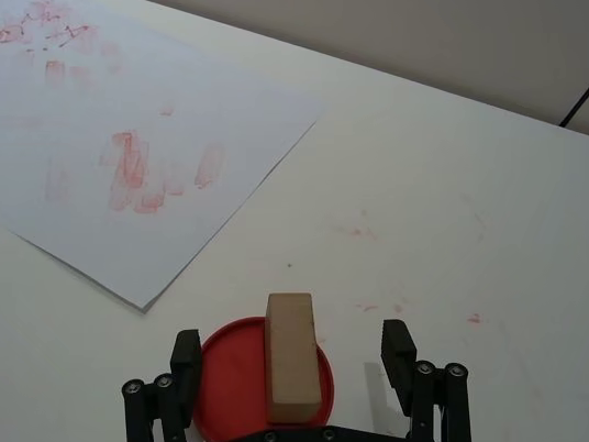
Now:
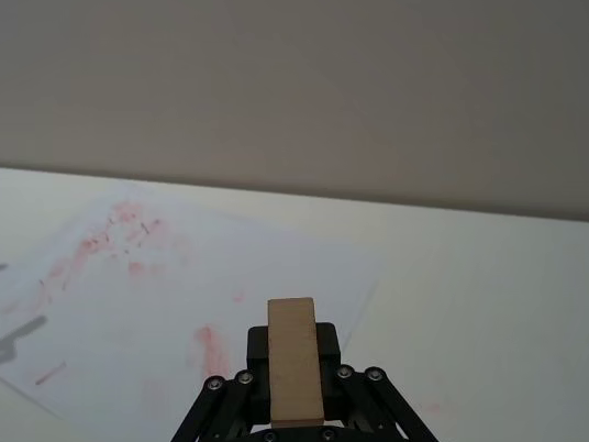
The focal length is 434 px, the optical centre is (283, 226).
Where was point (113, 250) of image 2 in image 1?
[28, 44]
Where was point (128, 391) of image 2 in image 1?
[28, 178]
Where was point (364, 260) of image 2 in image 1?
[303, 102]
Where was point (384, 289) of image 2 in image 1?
[318, 131]
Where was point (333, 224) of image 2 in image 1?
[278, 66]
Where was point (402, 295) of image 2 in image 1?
[335, 139]
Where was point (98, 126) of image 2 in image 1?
out of view
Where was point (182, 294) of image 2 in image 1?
[104, 99]
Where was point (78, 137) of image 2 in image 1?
out of view
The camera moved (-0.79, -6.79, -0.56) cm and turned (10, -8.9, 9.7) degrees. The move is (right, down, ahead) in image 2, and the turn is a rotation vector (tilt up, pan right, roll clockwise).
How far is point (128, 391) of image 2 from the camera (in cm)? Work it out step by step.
In image 1: (28, 178)
Lens distortion: small
Corrected for the turn = (28, 178) rotated by (-10, 8.9, -9.7) degrees = (113, 290)
Disparity in y = 290 − 391 = -101 px
Pixels from centre = 290 − 226 = 64 px
Depth = (focal length × move down − pixels from centre × move ahead) / disparity = (434 × (-6.79) − 64 × (-0.56)) / (-101) = (-2946.86 − (-35.84)) / (-101) = -2911.02 / (-101) = 28.8 cm
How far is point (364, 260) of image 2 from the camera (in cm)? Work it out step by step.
In image 1: (303, 102)
Lens distortion: small
Corrected for the turn = (303, 102) rotated by (-10, 8.9, -9.7) degrees = (355, 172)
Disparity in y = 172 − 260 = -88 px
Pixels from centre = 172 − 226 = -54 px
Depth = (focal length × move down − pixels from centre × move ahead) / disparity = (434 × (-6.79) − (-54) × (-0.56)) / (-88) = (-2946.86 − 30.24) / (-88) = -2977.1 / (-88) = 33.8 cm
